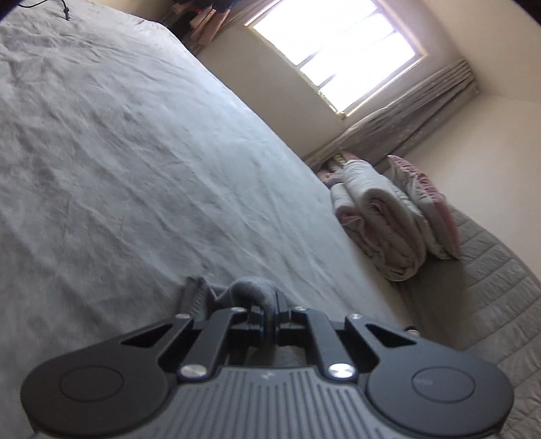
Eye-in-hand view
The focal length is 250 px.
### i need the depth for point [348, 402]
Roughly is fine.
5cm.

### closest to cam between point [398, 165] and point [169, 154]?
Point [169, 154].

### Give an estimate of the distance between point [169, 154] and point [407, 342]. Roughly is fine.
31cm.

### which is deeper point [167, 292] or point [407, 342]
Point [167, 292].

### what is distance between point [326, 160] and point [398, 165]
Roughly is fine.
100cm.

